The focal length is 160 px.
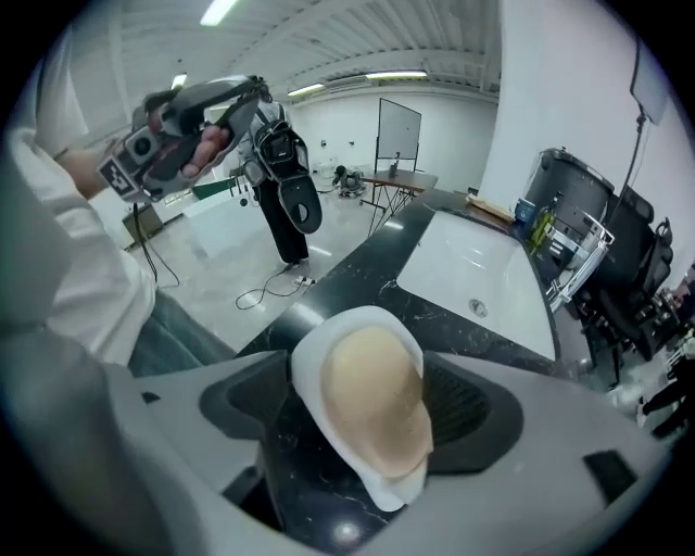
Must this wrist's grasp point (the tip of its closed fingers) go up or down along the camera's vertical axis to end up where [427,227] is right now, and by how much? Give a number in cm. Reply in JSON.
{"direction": "up", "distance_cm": 16.6}

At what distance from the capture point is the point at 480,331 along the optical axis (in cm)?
16.9

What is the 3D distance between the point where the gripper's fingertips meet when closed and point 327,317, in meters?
0.086

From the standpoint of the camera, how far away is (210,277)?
152.8 cm

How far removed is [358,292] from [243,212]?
237.8 centimetres

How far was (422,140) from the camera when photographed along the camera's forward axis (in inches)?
132.59

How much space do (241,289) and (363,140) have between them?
5139 mm

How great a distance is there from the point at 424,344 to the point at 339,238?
6.627 ft

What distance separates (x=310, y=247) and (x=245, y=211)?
106.7 centimetres

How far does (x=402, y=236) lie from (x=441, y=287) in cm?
18.9

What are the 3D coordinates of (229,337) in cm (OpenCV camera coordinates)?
(-94.0, 50.5, 107.0)

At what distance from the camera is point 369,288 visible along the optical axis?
0.741ft

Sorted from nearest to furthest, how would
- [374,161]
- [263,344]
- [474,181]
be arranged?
[263,344]
[474,181]
[374,161]

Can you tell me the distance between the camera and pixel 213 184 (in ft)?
9.227

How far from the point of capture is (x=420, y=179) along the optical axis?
4.804ft

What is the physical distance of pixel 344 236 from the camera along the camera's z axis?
2153 mm

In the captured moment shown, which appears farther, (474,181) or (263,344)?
(474,181)

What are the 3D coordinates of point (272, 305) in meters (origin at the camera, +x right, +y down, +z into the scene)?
(-0.653, 0.277, 1.294)

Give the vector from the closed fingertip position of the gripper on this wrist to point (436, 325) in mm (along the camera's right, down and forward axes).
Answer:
(113, 11, 74)

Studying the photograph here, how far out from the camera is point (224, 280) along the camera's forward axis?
59.03 inches

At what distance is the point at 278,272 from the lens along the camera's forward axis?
1.600 meters

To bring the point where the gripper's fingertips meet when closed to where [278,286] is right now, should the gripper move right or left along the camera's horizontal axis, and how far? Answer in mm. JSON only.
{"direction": "left", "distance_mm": 657}

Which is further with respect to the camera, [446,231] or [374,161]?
[374,161]

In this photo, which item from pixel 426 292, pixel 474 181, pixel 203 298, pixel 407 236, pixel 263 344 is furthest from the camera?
pixel 474 181

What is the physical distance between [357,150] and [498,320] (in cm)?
564.2

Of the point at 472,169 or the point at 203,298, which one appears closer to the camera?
the point at 203,298

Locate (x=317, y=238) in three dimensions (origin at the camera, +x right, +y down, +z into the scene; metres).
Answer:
(-0.415, -0.458, 2.103)
